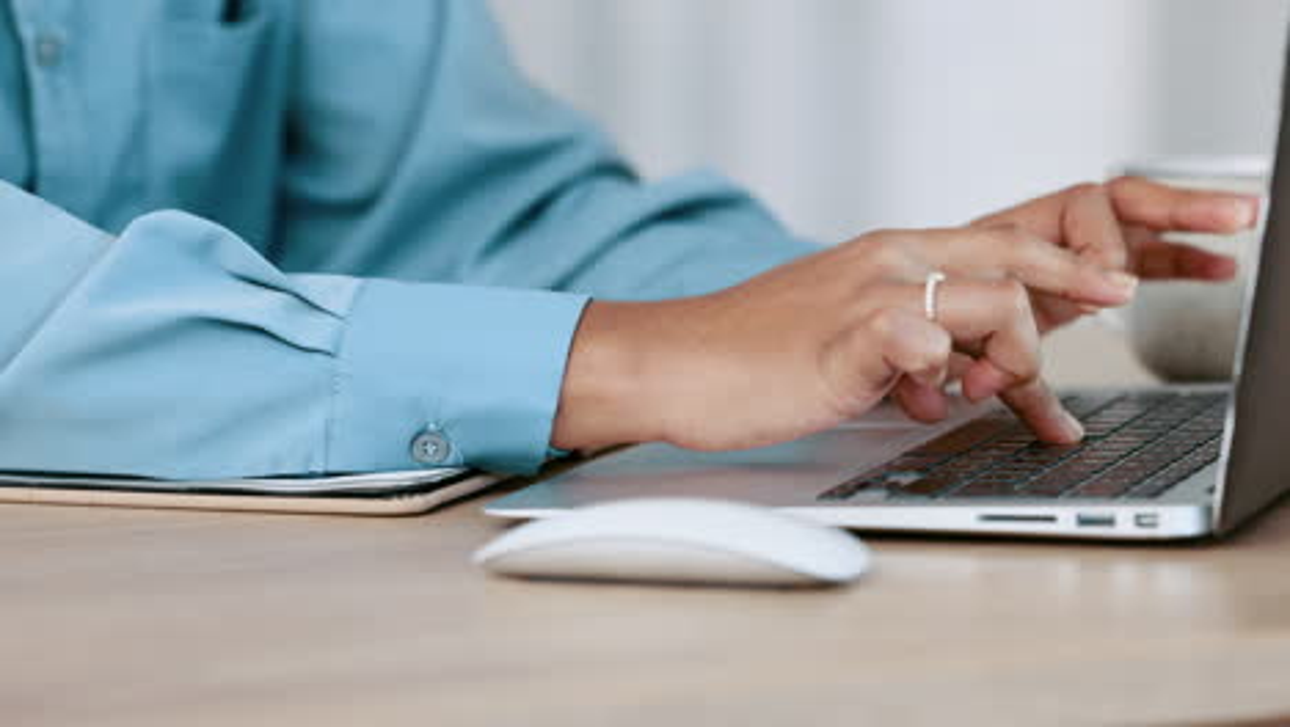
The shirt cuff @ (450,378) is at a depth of 35 inches.
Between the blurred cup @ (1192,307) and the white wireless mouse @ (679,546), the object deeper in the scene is the blurred cup.
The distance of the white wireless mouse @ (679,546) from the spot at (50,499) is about 10 inches.
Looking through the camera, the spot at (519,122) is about 49 inches away.
